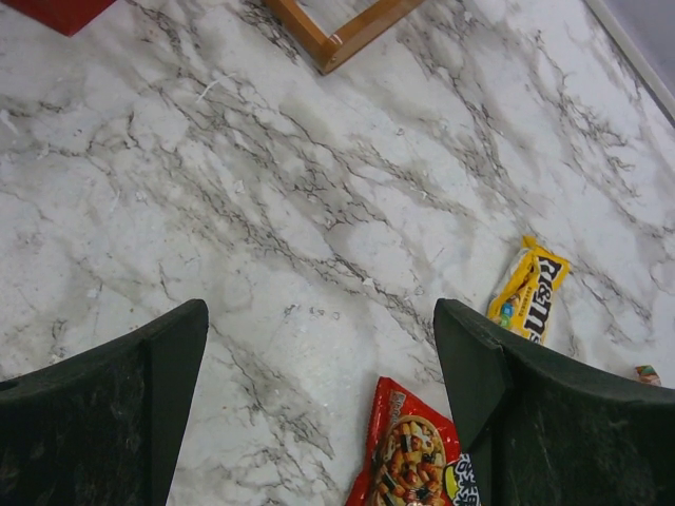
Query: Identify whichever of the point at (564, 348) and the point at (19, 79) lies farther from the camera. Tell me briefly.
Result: Probably the point at (564, 348).
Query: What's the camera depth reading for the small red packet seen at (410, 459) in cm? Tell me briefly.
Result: Looks like 26.9 cm.
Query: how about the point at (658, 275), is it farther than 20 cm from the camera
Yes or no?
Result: Yes
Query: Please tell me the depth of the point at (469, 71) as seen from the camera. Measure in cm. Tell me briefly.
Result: Roughly 38.8 cm.
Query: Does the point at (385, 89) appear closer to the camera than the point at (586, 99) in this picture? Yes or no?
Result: Yes
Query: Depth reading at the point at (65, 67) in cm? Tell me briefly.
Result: Approximately 29.1 cm.
